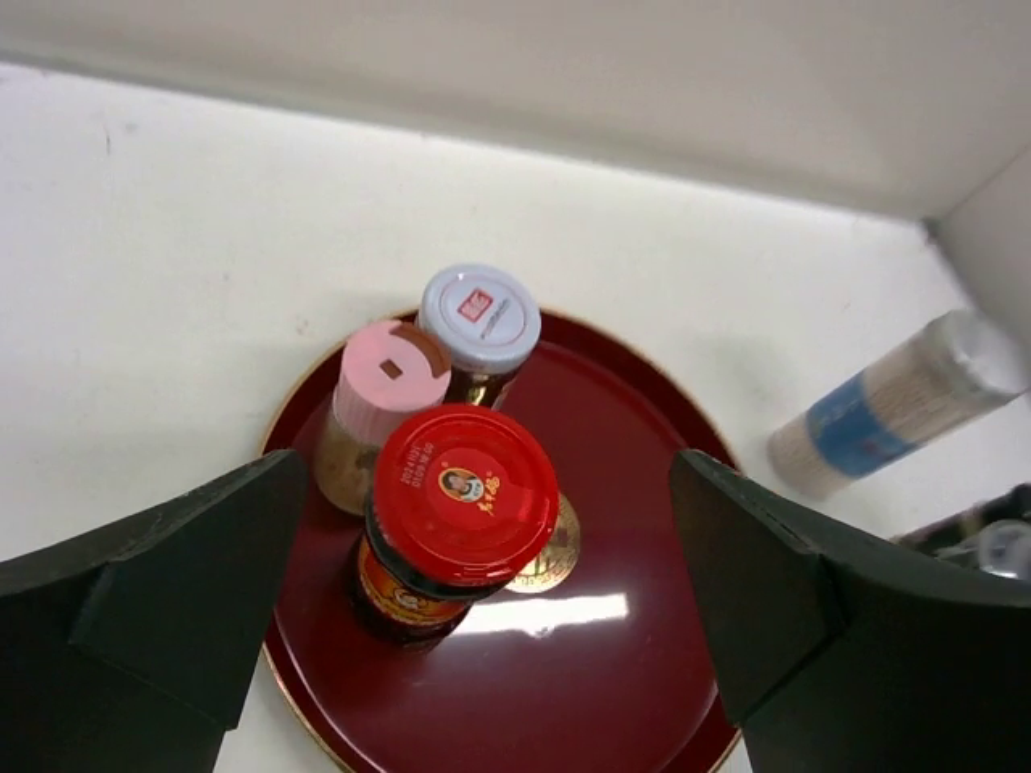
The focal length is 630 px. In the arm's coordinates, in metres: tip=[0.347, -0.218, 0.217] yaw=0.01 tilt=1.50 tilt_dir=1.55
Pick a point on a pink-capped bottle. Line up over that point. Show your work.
Pink-capped bottle: at (395, 366)
Going straight down, the gripper lands at: (420, 560)
Offset right in the picture: about -0.013 m
Offset up in the picture: about 0.090 m
Picture right, in the arm's axes = (cos(yaw), sin(yaw)) = (cos(0.01), sin(0.01)) = (1.000, 0.010)
Picture up, in the arm's axes = (-sin(yaw), cos(yaw)) = (-0.010, 1.000)
Move = offset right * picture right + offset up * picture up = -0.013 * (1.000, 0.010) + 0.090 * (-0.010, 1.000) = (-0.014, 0.090) m
New position = tip + move = (0.347, -0.218) + (-0.014, 0.090) = (0.333, -0.128) m
Distance to move = sqrt((-0.014)^2 + 0.090^2) = 0.091 m
Lined up to begin with (within 0.02 m)? 0.091 >= 0.02, so no
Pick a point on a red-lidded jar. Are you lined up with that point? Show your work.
Red-lidded jar: at (463, 503)
Going straight down, the gripper lands at: (420, 560)
Offset right in the picture: about 0.012 m
Offset up in the picture: about 0.020 m
Picture right, in the arm's axes = (cos(yaw), sin(yaw)) = (cos(0.01), sin(0.01)) = (1.000, 0.010)
Picture up, in the arm's axes = (-sin(yaw), cos(yaw)) = (-0.010, 1.000)
Move = offset right * picture right + offset up * picture up = 0.012 * (1.000, 0.010) + 0.020 * (-0.010, 1.000) = (0.012, 0.020) m
New position = tip + move = (0.347, -0.218) + (0.012, 0.020) = (0.359, -0.198) m
Distance to move = sqrt(0.012^2 + 0.020^2) = 0.023 m
Lined up (within 0.02 m)? 0.023 >= 0.02, so no
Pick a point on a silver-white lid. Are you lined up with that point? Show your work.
Silver-white lid: at (477, 310)
Going straight down, the gripper lands at: (420, 560)
Offset right in the picture: about 0.024 m
Offset up in the picture: about 0.140 m
Picture right, in the arm's axes = (cos(yaw), sin(yaw)) = (cos(0.01), sin(0.01)) = (1.000, 0.010)
Picture up, in the arm's axes = (-sin(yaw), cos(yaw)) = (-0.010, 1.000)
Move = offset right * picture right + offset up * picture up = 0.024 * (1.000, 0.010) + 0.140 * (-0.010, 1.000) = (0.023, 0.140) m
New position = tip + move = (0.347, -0.218) + (0.023, 0.140) = (0.370, -0.078) m
Distance to move = sqrt(0.023^2 + 0.140^2) = 0.142 m
Lined up (within 0.02 m)? 0.142 >= 0.02, so no
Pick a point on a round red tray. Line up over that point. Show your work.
Round red tray: at (582, 675)
Going straight down, the gripper lands at: (420, 560)
Offset right in the picture: about 0.117 m
Offset up in the picture: about -0.004 m
Picture right, in the arm's axes = (cos(yaw), sin(yaw)) = (cos(0.01), sin(0.01)) = (1.000, 0.010)
Picture up, in the arm's axes = (-sin(yaw), cos(yaw)) = (-0.010, 1.000)
Move = offset right * picture right + offset up * picture up = 0.117 * (1.000, 0.010) + (-0.004) * (-0.010, 1.000) = (0.117, -0.003) m
New position = tip + move = (0.347, -0.218) + (0.117, -0.003) = (0.464, -0.221) m
Distance to move = sqrt(0.117^2 + (-0.003)^2) = 0.117 m
Lined up to begin with (within 0.02 m)? 0.117 >= 0.02, so no
